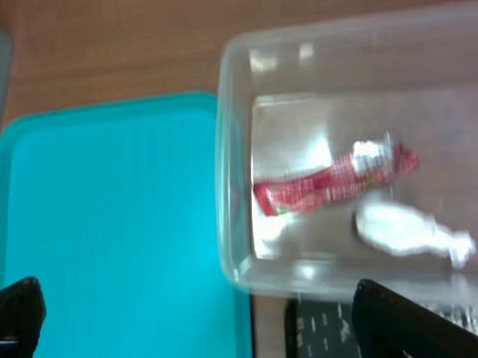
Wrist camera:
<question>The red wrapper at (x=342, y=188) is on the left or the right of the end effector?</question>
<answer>Right</answer>
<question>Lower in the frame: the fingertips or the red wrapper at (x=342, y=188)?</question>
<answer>The fingertips</answer>
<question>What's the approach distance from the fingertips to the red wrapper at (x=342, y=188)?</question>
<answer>0.166 m</answer>
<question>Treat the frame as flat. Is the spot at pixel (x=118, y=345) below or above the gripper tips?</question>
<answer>Below</answer>
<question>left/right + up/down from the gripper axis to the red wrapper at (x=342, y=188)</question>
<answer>Right by 0.118 m, then down by 0.047 m</answer>
